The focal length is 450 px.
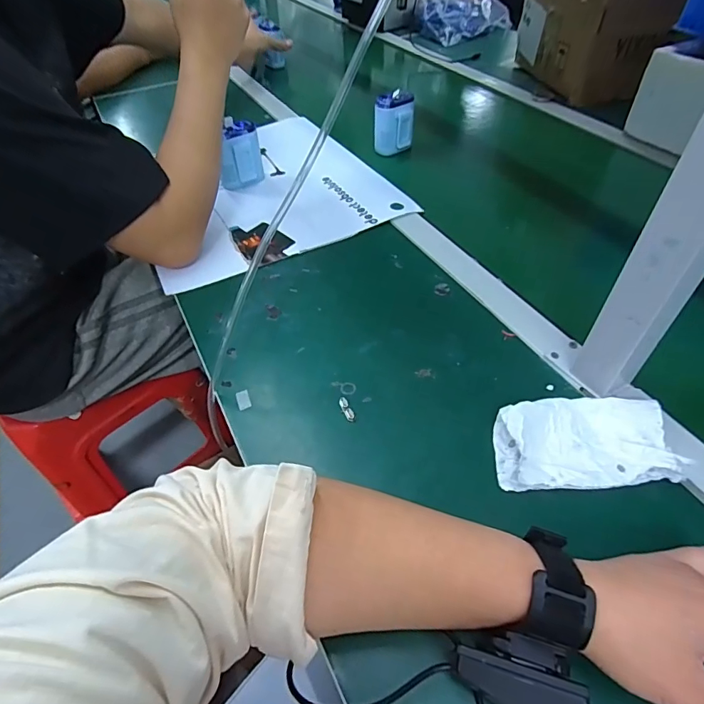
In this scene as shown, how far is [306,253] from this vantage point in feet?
1.868

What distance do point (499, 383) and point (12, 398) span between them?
66.0 cm

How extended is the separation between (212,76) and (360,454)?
0.492 metres

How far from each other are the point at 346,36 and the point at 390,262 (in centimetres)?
119.9

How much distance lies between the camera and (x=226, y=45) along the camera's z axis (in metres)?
0.544

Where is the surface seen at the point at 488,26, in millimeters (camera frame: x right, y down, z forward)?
(367, -876, 1199)

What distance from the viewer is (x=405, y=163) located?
117.6 centimetres

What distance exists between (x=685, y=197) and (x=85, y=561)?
38.8 cm

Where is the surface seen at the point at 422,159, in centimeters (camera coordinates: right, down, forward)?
(18.1, -49.2, 113.9)

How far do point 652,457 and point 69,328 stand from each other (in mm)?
695

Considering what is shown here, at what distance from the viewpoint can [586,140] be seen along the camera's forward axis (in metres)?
0.868

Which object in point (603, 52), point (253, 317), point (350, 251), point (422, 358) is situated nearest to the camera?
point (422, 358)

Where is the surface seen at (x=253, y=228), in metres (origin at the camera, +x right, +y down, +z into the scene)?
(-0.136, -0.170, 0.614)

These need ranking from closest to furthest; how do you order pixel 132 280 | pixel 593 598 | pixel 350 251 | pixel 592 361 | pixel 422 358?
1. pixel 593 598
2. pixel 592 361
3. pixel 422 358
4. pixel 350 251
5. pixel 132 280

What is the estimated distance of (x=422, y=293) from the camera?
509 mm

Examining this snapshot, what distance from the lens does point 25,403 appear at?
0.644 metres

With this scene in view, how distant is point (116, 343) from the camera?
2.176 feet

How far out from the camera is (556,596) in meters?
0.239

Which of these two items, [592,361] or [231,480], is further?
[592,361]

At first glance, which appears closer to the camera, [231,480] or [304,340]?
[231,480]

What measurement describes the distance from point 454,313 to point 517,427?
0.167 m

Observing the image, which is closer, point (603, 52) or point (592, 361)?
point (592, 361)

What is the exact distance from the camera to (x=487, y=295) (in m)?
0.507
